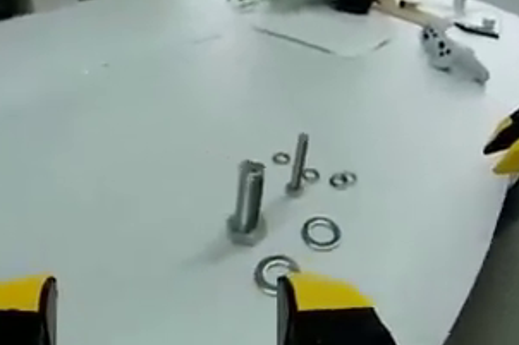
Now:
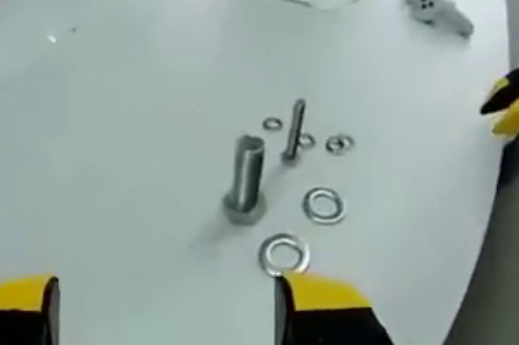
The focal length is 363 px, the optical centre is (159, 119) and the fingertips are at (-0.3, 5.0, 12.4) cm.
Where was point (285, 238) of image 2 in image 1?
[281, 260]
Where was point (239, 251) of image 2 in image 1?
[239, 269]
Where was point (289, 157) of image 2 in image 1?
[293, 188]
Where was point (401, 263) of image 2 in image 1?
[392, 290]
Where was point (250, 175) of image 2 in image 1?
[251, 197]
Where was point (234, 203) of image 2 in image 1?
[237, 225]
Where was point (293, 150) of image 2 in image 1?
[296, 181]
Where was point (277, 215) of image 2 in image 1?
[277, 239]
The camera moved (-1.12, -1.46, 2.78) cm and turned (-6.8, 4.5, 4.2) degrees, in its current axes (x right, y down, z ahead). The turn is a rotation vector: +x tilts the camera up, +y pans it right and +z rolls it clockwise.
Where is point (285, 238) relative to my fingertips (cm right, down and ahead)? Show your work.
In image 1: (281, 260)
Lens distortion: too large to triangulate
Depth ≈ 23.9 cm
Right of the camera ≈ 9.0 cm
Down from the camera ≈ 8.6 cm
From the fingertips = (right, down, depth) - fingertips = (9.0, 8.6, 23.9) - (-0.3, 5.0, 12.4) = (9.3, 3.6, 11.5) cm
Between the fingers? no
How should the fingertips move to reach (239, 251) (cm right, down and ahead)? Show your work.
In image 1: (239, 269)
Lens distortion: too large to triangulate
Depth ≈ 23.6 cm
Right of the camera ≈ 5.6 cm
Down from the camera ≈ 9.2 cm
From the fingertips = (right, down, depth) - fingertips = (5.6, 9.2, 23.6) - (-0.3, 5.0, 12.4) = (5.9, 4.2, 11.2) cm
Between the fingers? no
